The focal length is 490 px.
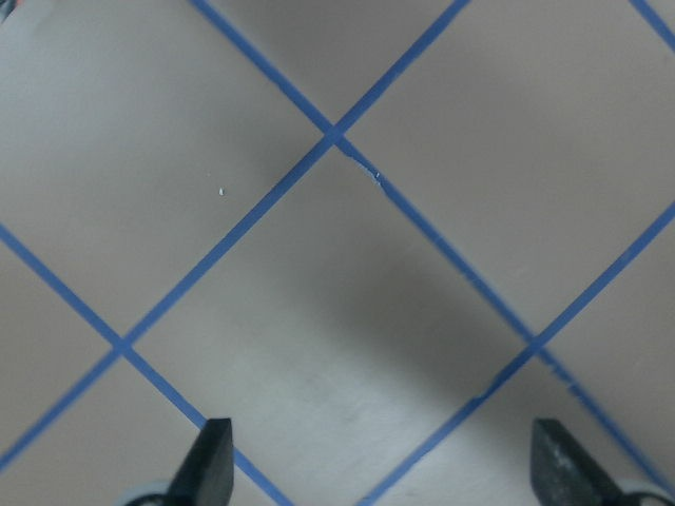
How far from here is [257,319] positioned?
40.0cm

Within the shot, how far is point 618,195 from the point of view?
1.322ft

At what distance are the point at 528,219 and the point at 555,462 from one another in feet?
0.990

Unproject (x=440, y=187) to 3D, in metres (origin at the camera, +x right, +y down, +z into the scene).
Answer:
(0.080, -0.053, 0.397)

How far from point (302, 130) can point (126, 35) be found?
154 mm

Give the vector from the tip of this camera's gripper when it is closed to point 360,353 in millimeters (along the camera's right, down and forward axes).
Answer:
(3, 26, 245)

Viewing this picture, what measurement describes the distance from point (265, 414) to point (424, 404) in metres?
0.134

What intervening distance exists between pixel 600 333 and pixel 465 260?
0.132 metres

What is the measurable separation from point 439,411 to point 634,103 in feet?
0.987

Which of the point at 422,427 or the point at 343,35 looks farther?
the point at 422,427

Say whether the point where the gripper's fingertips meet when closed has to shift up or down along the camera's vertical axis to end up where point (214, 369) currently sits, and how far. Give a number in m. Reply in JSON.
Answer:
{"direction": "down", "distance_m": 0.038}

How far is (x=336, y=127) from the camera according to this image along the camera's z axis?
0.391 m

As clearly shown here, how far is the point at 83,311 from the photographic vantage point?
39.3 cm

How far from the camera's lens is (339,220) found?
39.6 cm

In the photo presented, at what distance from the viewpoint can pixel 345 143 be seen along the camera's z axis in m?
0.392

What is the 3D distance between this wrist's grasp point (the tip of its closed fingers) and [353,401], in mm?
257

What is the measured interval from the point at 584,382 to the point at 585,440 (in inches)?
2.02

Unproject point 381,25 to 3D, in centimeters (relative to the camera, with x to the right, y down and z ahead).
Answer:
(3.1, -18.0, 38.8)

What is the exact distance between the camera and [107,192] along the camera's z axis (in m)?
0.388

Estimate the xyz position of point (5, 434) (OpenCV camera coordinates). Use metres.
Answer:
(-0.277, 0.150, 0.398)

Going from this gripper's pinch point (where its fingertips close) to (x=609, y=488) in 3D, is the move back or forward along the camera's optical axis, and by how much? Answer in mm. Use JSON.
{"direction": "back", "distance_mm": 51}

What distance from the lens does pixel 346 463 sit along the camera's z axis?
412mm

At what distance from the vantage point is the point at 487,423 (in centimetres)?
41.4
